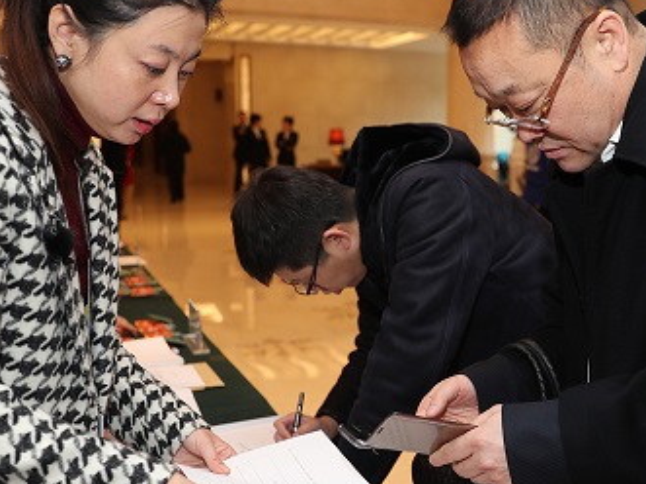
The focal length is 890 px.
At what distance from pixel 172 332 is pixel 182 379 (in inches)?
25.8

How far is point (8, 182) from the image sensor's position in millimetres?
945

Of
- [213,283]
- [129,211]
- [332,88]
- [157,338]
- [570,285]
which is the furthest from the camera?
[332,88]

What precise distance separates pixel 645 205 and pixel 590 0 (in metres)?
0.25

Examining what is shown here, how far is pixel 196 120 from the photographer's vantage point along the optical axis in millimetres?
19880

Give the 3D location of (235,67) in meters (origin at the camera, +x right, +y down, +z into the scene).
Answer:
(-1.73, -3.49, 18.28)

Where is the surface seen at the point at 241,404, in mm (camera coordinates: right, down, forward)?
(-191, 384, 2121)

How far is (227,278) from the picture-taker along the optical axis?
790 cm

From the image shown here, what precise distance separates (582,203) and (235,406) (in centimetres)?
119

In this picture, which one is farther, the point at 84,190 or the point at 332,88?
the point at 332,88

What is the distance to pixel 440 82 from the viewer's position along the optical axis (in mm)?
19446

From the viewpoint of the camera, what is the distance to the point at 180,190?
15464 mm

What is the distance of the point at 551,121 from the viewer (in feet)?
3.50

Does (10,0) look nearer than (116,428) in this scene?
Yes

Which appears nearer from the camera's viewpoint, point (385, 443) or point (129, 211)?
point (385, 443)

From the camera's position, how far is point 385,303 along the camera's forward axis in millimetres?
1899

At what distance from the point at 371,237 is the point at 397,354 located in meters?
0.26

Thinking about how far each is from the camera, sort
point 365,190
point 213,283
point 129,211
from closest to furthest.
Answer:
point 365,190
point 213,283
point 129,211

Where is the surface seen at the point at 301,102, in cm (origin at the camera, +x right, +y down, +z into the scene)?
(-42, -288, 1872)

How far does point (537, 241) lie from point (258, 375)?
3250mm

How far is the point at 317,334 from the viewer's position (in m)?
5.84

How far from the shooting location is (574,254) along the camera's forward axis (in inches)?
46.1

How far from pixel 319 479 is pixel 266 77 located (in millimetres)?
17768
